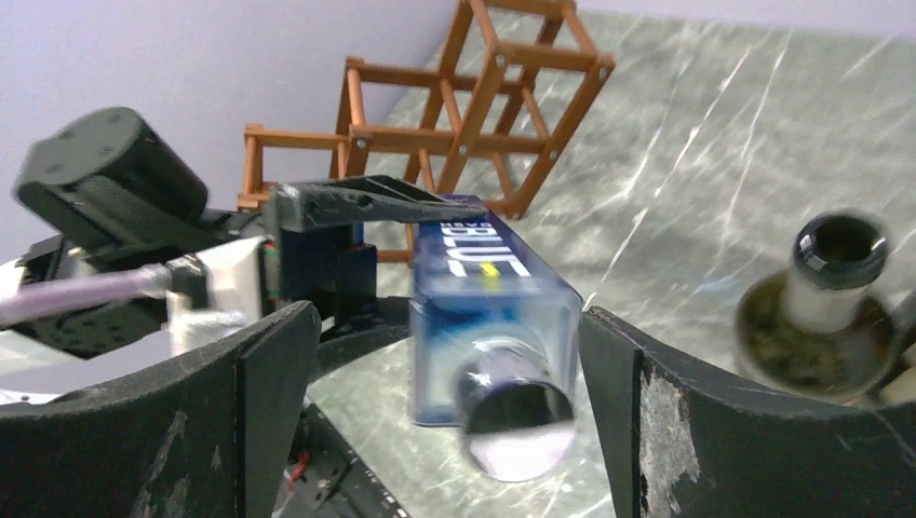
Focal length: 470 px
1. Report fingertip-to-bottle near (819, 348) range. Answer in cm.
20.2 cm
